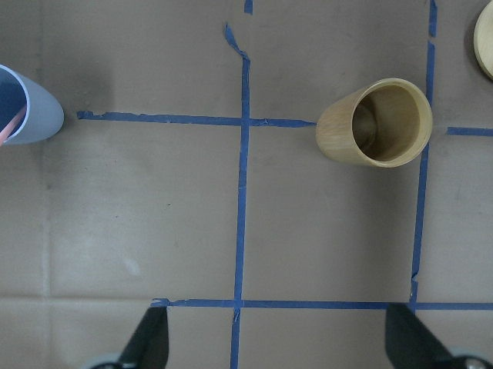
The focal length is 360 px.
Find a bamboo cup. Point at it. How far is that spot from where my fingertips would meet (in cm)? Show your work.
Where the fingertips would meet: at (275, 315), depth ≈ 16.0 cm
Bamboo cup: at (379, 126), depth ≈ 44.4 cm
Ahead = object depth - fingertip depth = 44.4 - 16.0 = 28.4 cm
Right of the fingertips ≈ 14.9 cm
Down from the fingertips ≈ -13.0 cm
Distance = sqrt(ahead^2 + right^2 + down^2) = sqrt(28.4^2 + 14.9^2 + (-13.0)^2) = 34.6 cm
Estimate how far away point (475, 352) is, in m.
0.497
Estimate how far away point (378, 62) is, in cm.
45.8
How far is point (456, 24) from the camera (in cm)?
45.9
